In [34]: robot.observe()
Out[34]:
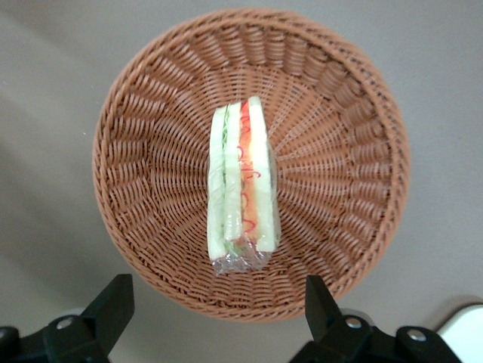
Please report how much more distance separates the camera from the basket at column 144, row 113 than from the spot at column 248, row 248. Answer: ~8.8 cm.
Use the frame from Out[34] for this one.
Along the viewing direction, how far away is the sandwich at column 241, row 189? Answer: ~22.1 cm.
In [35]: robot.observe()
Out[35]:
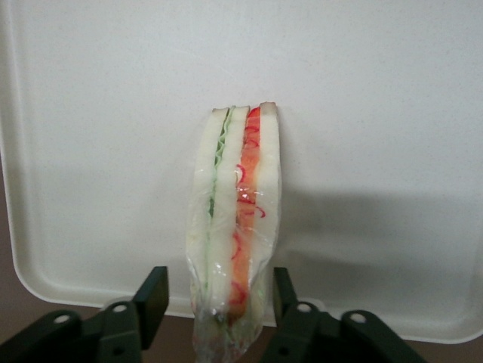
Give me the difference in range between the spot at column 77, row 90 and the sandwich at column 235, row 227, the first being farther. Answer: ~6.7 cm.
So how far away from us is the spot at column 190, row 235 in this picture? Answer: ~15.6 cm.
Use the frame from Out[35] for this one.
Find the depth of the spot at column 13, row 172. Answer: ~23.6 cm.
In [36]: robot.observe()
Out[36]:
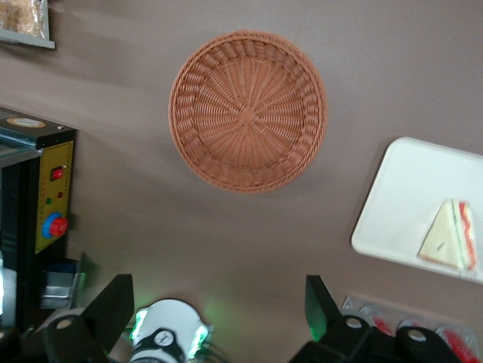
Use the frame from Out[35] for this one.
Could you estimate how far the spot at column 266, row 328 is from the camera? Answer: ~24.2 cm.
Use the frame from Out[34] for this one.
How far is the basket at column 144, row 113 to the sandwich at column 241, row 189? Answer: ~14.3 cm.
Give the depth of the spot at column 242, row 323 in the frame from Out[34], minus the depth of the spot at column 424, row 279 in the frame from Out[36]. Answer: -31.5 cm.
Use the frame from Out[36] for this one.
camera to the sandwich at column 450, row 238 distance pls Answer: ~57.7 cm.
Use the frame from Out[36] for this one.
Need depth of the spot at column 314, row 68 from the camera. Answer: ~50.2 cm.
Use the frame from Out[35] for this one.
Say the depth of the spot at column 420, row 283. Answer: ~22.1 cm.
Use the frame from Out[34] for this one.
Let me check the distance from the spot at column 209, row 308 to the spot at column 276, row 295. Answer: ~7.1 cm.
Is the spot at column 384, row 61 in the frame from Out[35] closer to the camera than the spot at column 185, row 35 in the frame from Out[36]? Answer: Yes.
